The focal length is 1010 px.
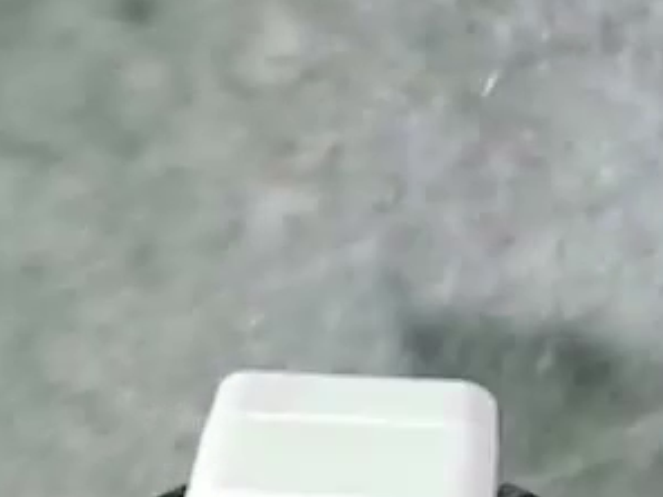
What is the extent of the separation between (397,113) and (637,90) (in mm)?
27

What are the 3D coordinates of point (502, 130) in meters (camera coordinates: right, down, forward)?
(0.020, -0.013, 0.117)

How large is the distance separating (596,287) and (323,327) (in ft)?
0.12

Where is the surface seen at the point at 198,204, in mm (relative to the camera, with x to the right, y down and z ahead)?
(-17, -5, 132)

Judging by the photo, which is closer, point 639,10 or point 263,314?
point 639,10

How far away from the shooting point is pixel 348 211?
0.13 metres

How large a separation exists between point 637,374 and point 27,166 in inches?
3.30

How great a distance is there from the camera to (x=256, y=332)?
0.14 m

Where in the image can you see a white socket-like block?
(352,466)

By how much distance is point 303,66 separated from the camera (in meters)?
0.12

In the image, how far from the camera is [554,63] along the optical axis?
11.1cm

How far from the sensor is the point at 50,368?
15.4 centimetres

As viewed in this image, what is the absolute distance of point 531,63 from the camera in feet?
0.37

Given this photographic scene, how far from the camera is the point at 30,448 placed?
164 millimetres

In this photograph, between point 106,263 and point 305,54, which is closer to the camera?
point 305,54

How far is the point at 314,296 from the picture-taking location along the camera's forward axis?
0.445 feet

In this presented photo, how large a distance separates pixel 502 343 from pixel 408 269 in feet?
0.05
